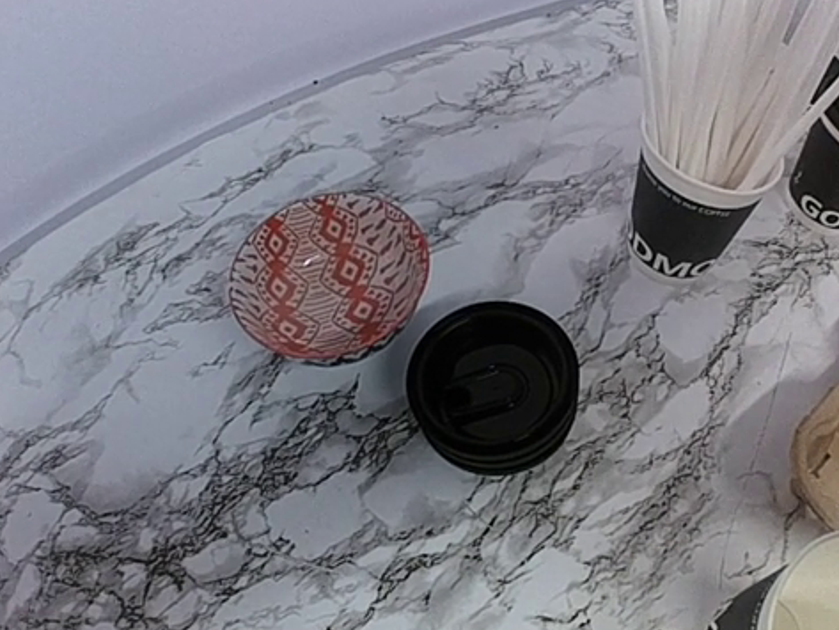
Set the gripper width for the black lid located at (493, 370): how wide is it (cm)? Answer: 8.9 cm
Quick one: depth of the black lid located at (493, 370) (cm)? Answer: Roughly 33.0 cm.
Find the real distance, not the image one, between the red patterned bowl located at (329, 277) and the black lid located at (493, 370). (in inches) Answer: That's roughly 5.2 in.
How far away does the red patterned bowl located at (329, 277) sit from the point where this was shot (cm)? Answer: Maybe 37.9 cm.
